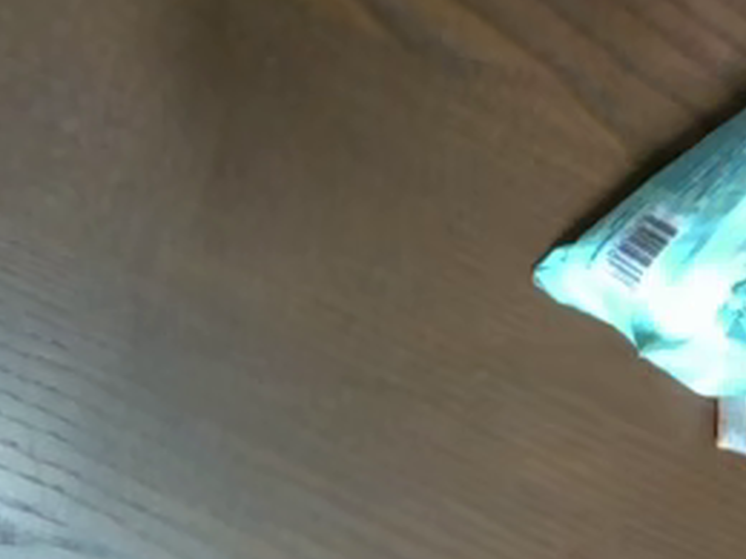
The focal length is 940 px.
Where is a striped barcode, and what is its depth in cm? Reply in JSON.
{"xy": [649, 233], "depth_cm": 27.8}
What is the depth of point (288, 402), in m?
0.30
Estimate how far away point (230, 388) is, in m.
0.30
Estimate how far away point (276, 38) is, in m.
0.28
